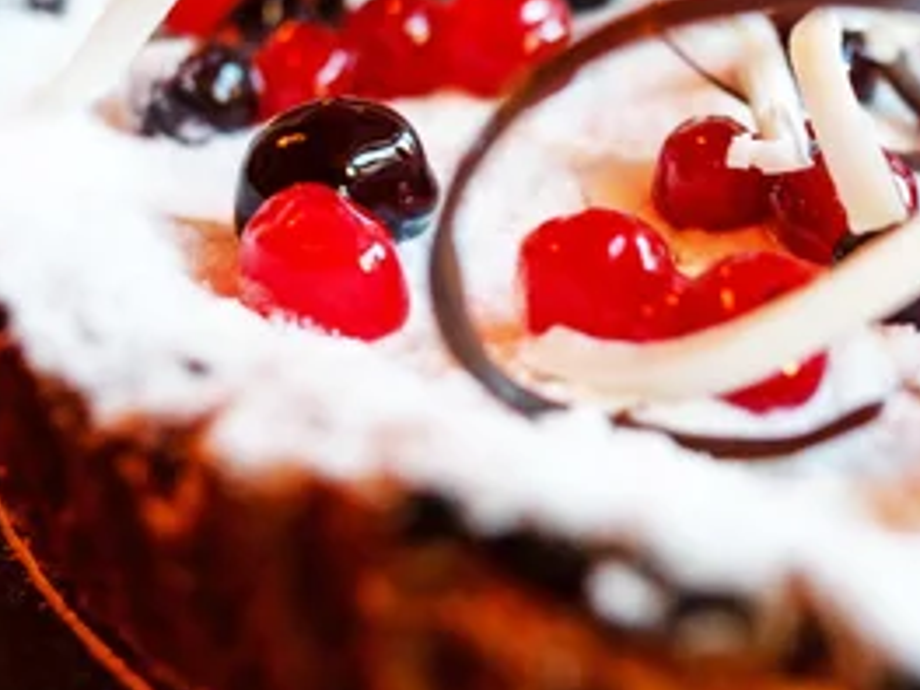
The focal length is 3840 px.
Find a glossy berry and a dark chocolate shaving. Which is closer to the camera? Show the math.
Glossy berry: pixel (344, 162), depth ≈ 30.7 cm
Dark chocolate shaving: pixel (743, 5), depth ≈ 27.2 cm
Comparison: 27.2 < 30.7
Answer: dark chocolate shaving
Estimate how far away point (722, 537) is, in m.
0.247
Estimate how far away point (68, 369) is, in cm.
27.4
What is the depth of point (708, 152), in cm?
31.6
